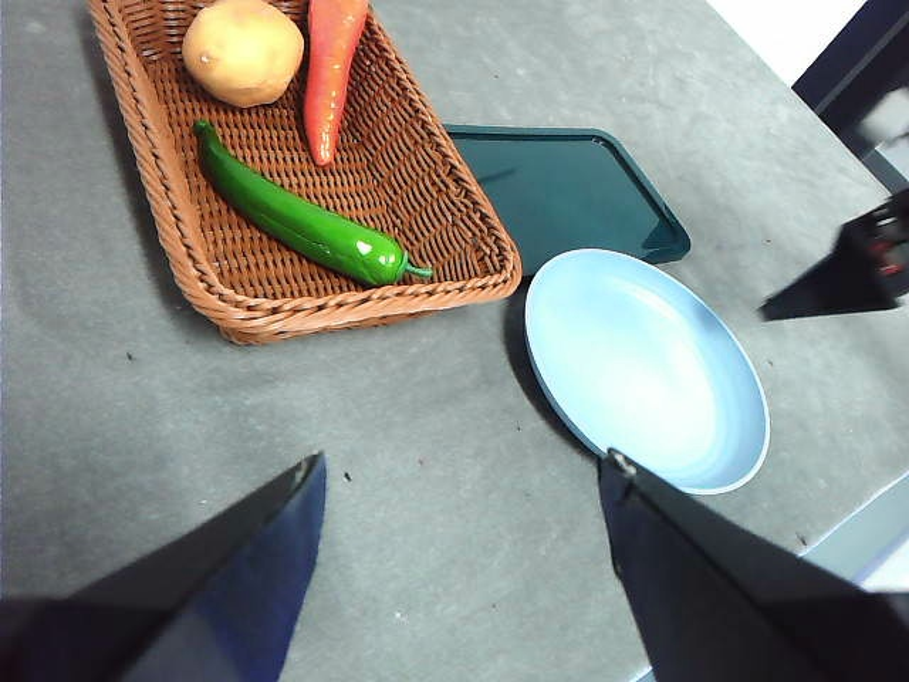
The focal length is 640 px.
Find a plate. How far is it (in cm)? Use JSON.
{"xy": [639, 365], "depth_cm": 47.7}
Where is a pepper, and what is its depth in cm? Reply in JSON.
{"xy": [364, 255], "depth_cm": 36.8}
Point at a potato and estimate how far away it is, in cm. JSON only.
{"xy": [242, 43], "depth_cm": 38.9}
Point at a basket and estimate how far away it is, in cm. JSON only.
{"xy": [399, 178], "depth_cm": 44.0}
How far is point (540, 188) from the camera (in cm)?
54.8
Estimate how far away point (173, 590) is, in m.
0.080
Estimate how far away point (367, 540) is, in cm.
31.6
